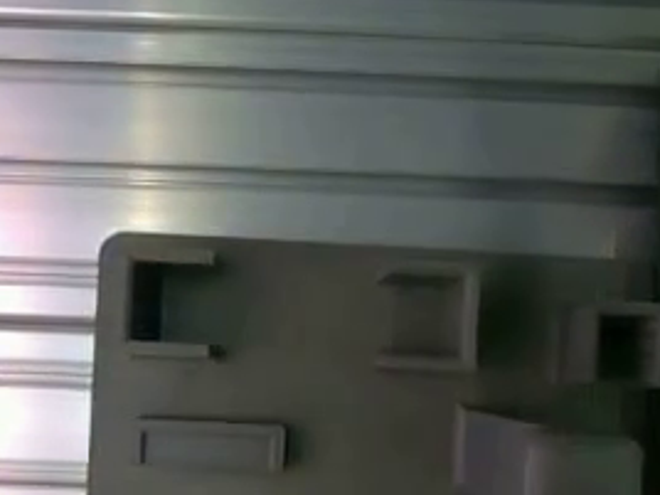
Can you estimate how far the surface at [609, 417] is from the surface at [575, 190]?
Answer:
Roughly 0.091 m.
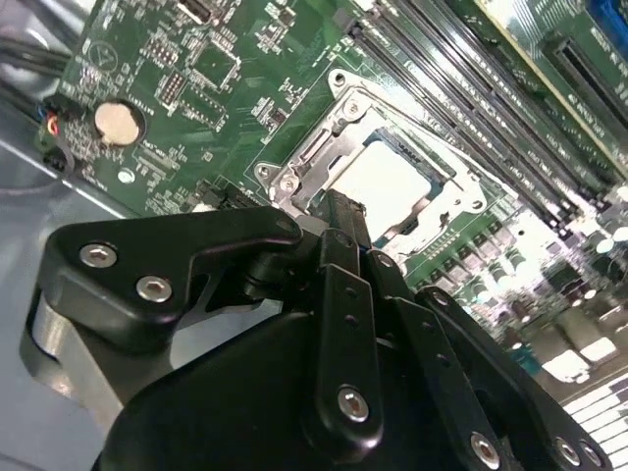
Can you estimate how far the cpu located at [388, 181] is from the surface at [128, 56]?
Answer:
Roughly 0.129 m.
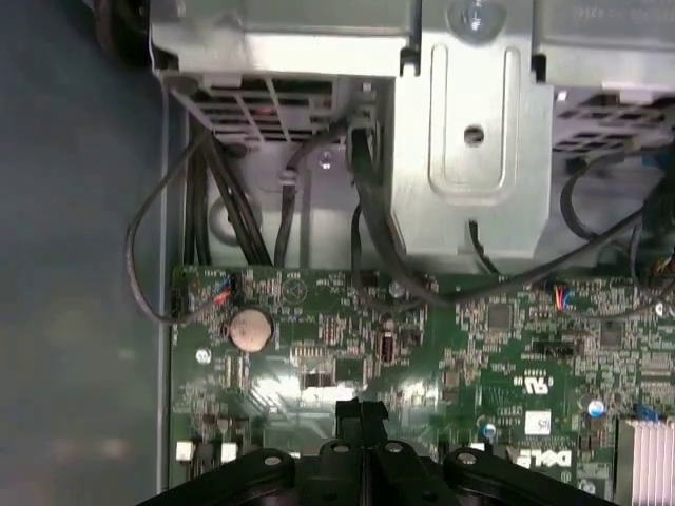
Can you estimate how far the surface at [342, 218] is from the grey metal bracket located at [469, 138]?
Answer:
Roughly 0.103 m.
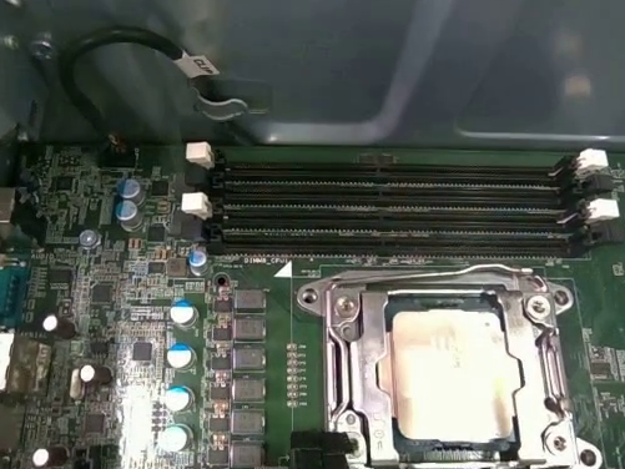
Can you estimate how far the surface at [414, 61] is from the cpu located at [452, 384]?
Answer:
Roughly 0.108 m.
